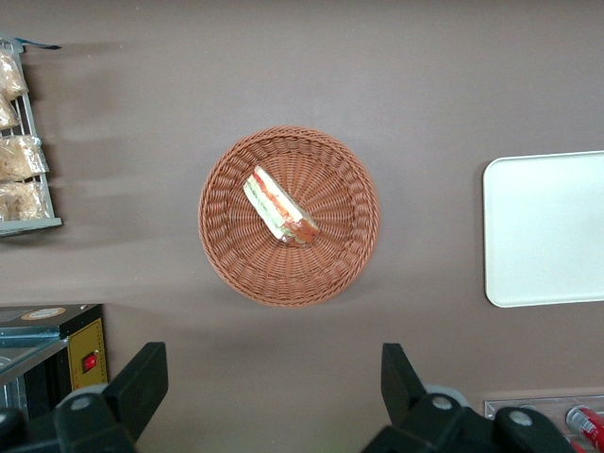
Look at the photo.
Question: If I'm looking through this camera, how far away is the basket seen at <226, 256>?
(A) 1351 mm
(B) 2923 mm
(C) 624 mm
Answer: C

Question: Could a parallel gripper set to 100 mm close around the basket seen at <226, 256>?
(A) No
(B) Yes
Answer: A

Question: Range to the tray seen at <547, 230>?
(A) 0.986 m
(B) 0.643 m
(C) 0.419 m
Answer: B

